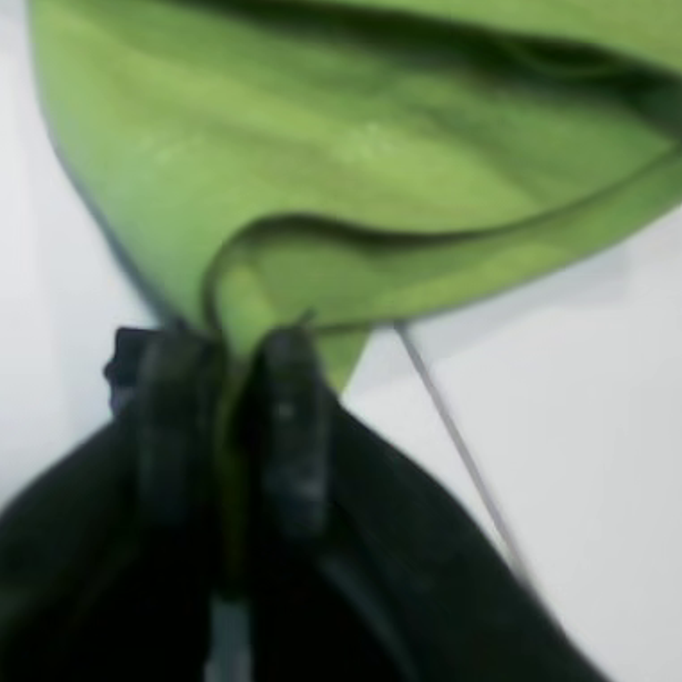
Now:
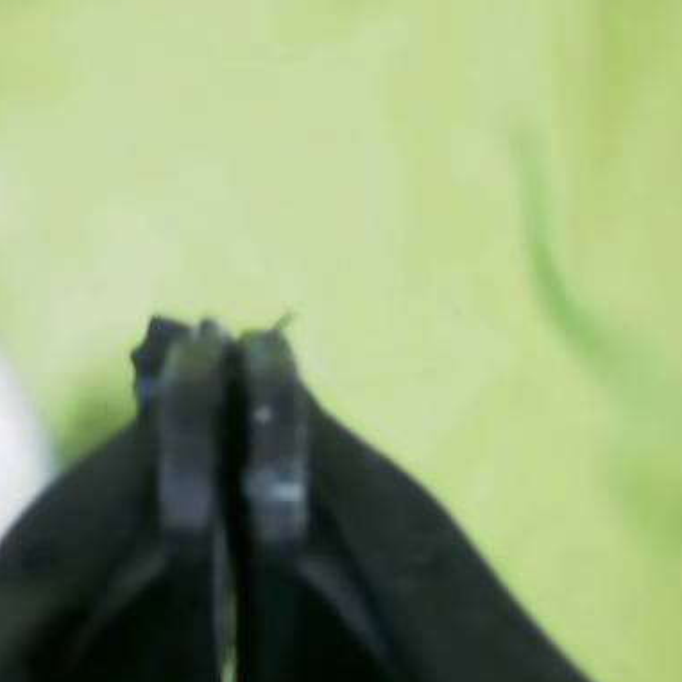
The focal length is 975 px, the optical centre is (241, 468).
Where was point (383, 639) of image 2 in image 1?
on the gripper
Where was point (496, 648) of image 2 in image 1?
on the gripper
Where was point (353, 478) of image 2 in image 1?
on the gripper
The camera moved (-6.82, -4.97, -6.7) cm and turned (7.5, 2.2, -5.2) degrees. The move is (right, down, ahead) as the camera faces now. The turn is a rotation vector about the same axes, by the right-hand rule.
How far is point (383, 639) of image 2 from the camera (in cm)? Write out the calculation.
In image 1: it moves with the camera, so can't triangulate
Depth by eye ~ 7.6 cm
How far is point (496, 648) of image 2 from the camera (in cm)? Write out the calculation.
In image 1: it moves with the camera, so can't triangulate
Depth by eye ~ 7.2 cm
